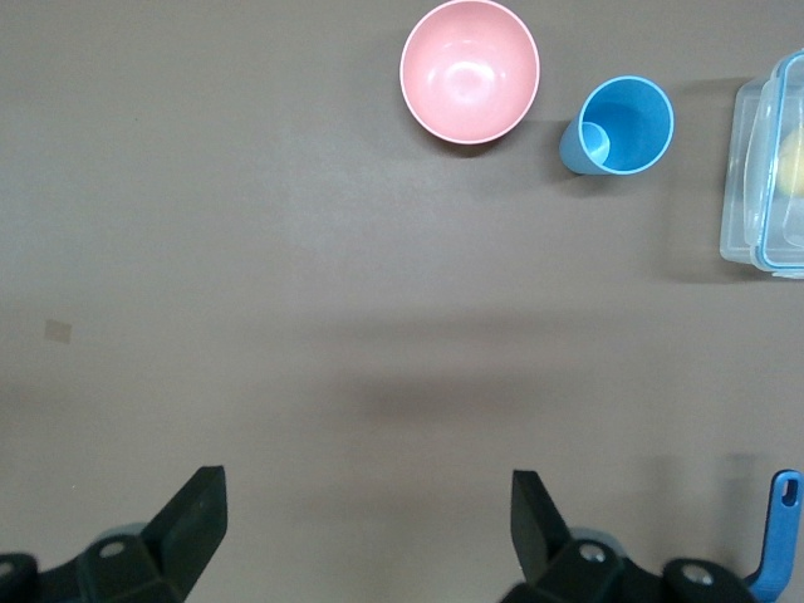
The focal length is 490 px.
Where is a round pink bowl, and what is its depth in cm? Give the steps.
Location: (470, 55)
Opposite edges: (401, 72), (539, 72)
Apparent size = 539 - 401 = 138 px
Real size: about 13.4 cm
Depth = focal length * real size / apparent size = 490 * 13.4 / 138 = 47.6 cm
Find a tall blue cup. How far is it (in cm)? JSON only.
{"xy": [618, 135], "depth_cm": 50.1}
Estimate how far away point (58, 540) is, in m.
0.597
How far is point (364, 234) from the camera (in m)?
0.542
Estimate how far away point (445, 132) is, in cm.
49.3
